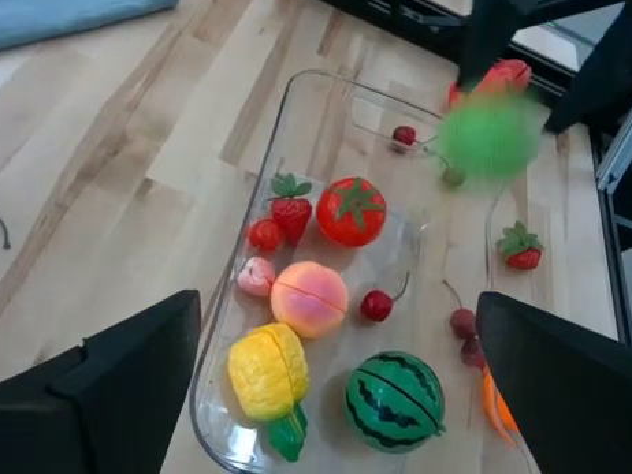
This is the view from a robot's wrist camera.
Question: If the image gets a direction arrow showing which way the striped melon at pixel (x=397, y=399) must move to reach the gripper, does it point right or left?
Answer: Left.

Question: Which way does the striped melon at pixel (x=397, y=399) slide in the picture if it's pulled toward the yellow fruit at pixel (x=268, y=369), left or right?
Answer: Left.

